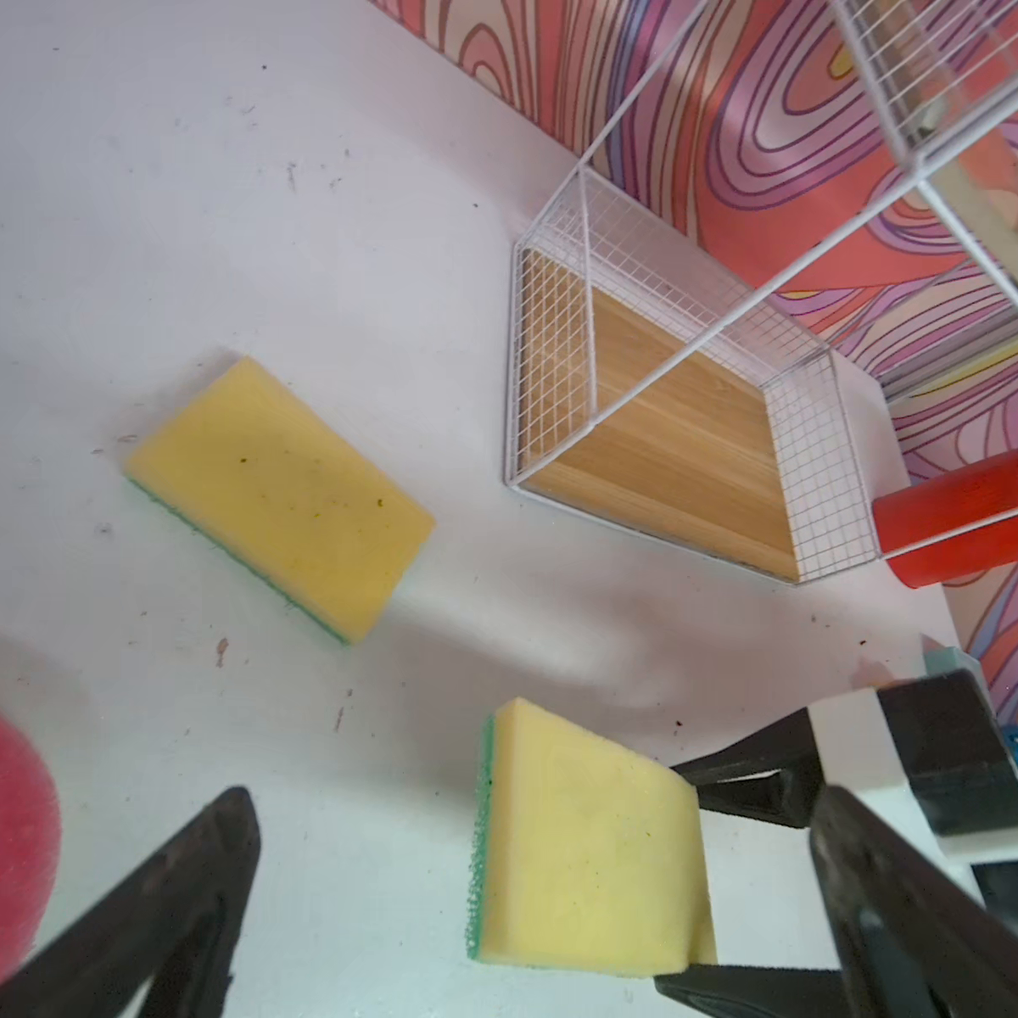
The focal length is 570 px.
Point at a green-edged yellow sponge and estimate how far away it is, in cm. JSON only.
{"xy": [248, 464], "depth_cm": 24.5}
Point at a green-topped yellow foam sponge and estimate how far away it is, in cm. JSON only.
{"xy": [587, 853], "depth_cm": 19.2}
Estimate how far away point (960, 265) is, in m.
0.70
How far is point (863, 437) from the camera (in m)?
0.71
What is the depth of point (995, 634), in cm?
68.8
